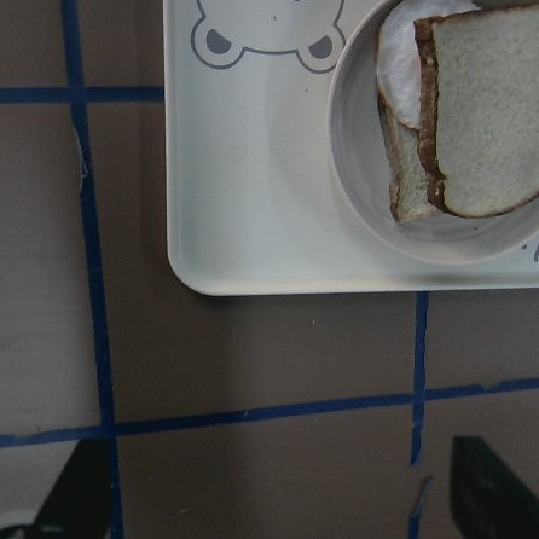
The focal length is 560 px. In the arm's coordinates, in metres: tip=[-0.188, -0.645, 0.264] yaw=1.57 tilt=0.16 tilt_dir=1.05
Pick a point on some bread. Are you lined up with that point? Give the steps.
Bread: at (490, 62)
Where the gripper would land: (199, 265)
Error right in the picture ≈ 0.188 m
Error up in the picture ≈ 0.138 m
Picture right, in the arm's axes = (cos(yaw), sin(yaw)) = (cos(1.57), sin(1.57)) = (0.001, 1.000)
Picture up, in the arm's axes = (-sin(yaw), cos(yaw)) = (-1.000, 0.001)
Move = error right * picture right + error up * picture up = 0.188 * (0.001, 1.000) + 0.138 * (-1.000, 0.001) = (-0.138, 0.188) m
Target = tip + move = (-0.188, -0.645) + (-0.138, 0.188) = (-0.326, -0.457) m
Length of the move = sqrt((-0.138)^2 + 0.188^2) = 0.233 m
Lined up (within 0.02 m)? 0.233 >= 0.02, so no
